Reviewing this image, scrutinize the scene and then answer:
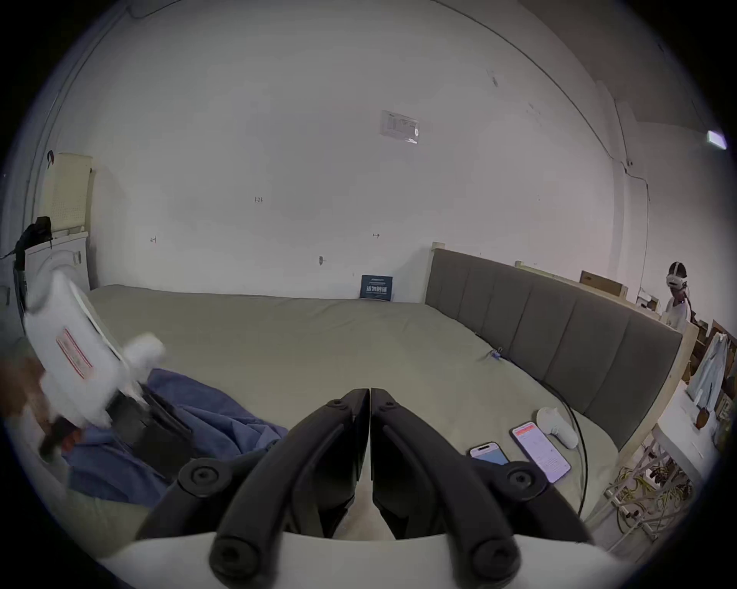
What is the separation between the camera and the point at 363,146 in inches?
37.34

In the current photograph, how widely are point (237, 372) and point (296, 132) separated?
3.472 ft

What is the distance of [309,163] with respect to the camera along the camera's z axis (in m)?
0.91

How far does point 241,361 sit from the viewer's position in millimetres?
474

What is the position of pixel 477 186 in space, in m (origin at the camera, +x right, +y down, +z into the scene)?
(0.694, -0.691, 1.174)

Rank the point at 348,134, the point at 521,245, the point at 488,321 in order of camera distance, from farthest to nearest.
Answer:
1. the point at 521,245
2. the point at 348,134
3. the point at 488,321

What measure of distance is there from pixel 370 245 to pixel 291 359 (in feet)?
2.48

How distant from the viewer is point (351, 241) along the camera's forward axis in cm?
108.4

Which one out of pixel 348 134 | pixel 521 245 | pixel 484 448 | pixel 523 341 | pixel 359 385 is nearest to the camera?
pixel 484 448

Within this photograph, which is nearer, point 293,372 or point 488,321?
point 293,372

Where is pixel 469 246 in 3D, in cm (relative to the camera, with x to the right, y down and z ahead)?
(64.2, -31.1, 127.8)

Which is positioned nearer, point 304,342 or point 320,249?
point 304,342

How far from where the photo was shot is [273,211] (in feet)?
3.07

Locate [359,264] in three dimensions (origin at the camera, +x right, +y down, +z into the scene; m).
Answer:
(-0.048, -0.158, 1.131)

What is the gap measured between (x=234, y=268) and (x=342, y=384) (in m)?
0.85

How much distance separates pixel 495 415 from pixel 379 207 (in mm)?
1022

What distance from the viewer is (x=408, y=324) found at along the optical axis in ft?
2.70

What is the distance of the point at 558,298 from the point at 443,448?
628 millimetres

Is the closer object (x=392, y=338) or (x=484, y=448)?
(x=484, y=448)

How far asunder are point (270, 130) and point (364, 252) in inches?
31.96

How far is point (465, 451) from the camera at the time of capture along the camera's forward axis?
1.001ft

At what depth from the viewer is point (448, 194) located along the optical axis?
114.3 cm

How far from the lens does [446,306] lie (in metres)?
0.97
